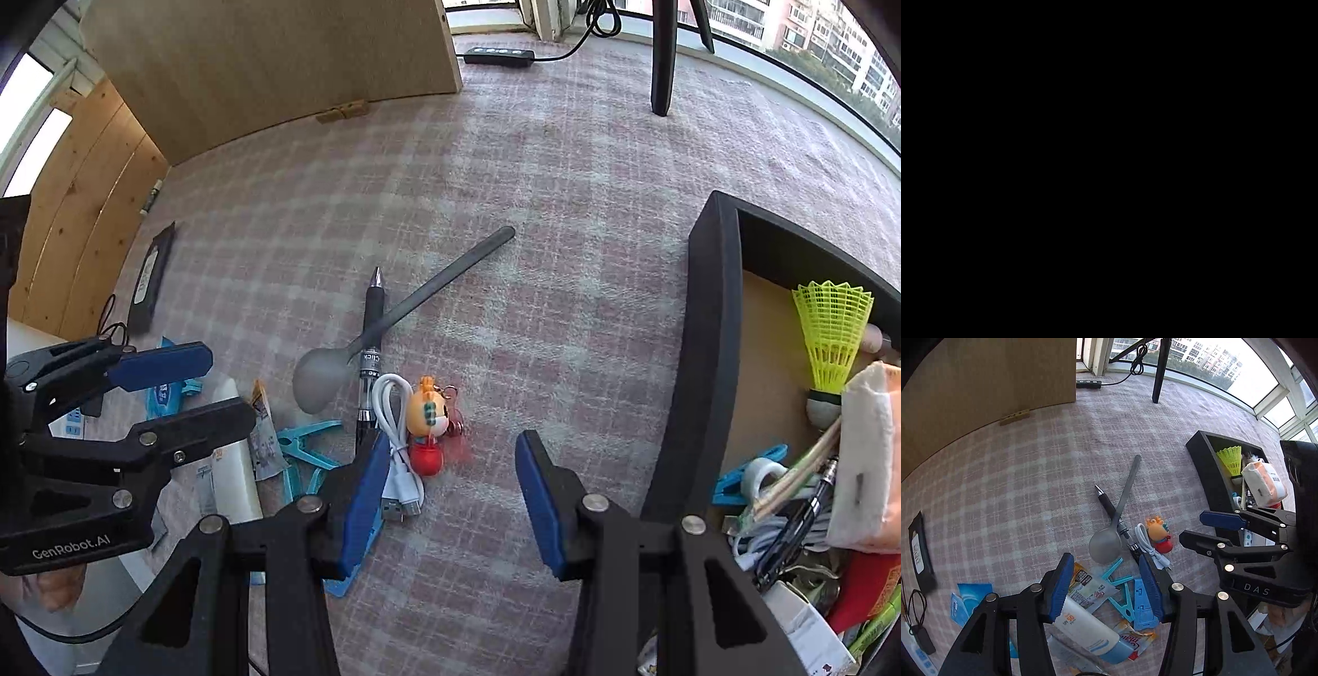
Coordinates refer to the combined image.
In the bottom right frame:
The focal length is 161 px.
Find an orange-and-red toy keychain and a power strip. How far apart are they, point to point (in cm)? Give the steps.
Orange-and-red toy keychain: pixel (1159, 535), depth ≈ 19.4 cm
Power strip: pixel (1088, 384), depth ≈ 25.8 cm
Offset in the image plane ≈ 31.9 cm
Depth offset = 25.8 - 19.4 = 6.4 cm
Distance = sqrt(offset in the image plane^2 + depth offset^2) = sqrt(31.9^2 + 6.4^2) = 32.5 cm
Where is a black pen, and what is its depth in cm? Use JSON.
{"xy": [1109, 507], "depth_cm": 20.5}
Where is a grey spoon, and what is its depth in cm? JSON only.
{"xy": [1105, 546], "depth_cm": 20.1}
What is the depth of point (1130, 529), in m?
0.211
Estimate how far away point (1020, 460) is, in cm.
20.9
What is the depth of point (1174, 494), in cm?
23.4
